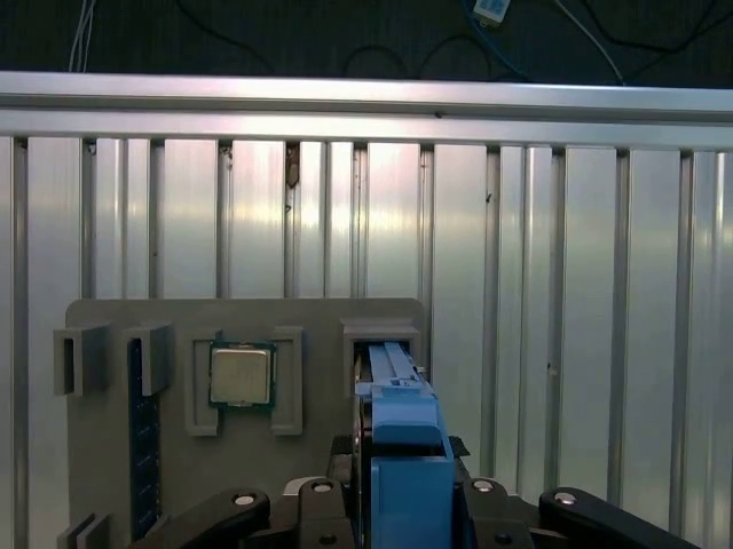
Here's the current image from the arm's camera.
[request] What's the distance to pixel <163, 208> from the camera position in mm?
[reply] I'd estimate 270 millimetres.
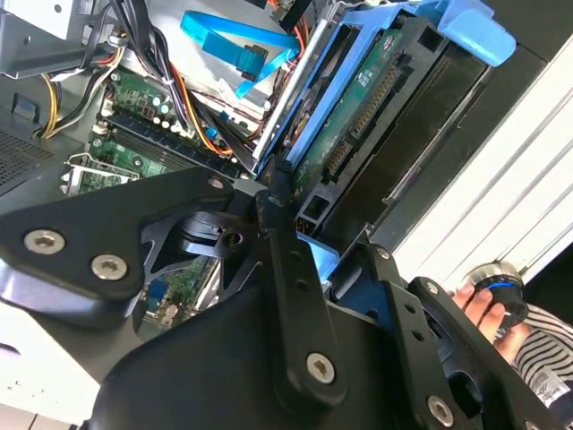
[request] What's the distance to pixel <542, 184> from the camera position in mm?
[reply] I'd estimate 385 millimetres.
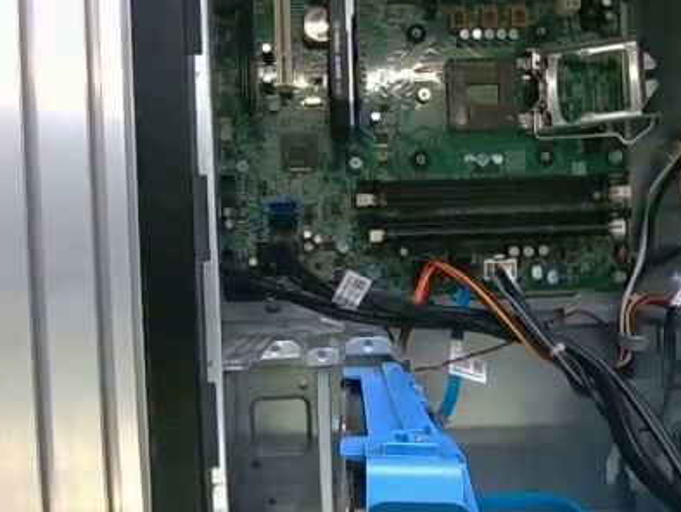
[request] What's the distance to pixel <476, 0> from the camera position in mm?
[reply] I'd estimate 413 millimetres.
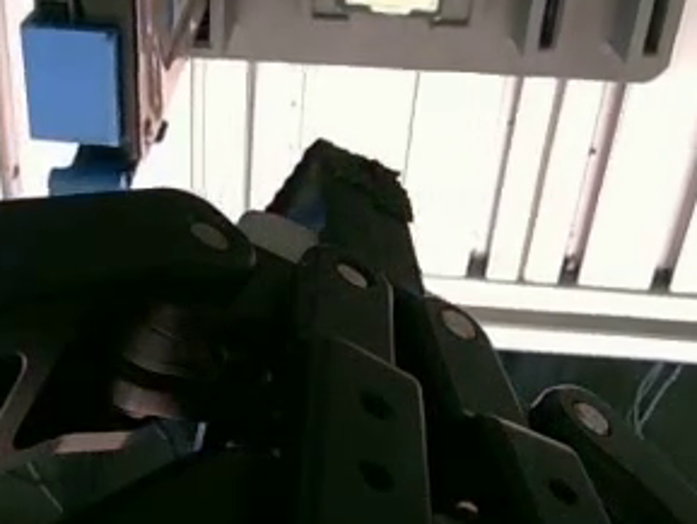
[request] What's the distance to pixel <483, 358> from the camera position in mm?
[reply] I'd estimate 130 millimetres.
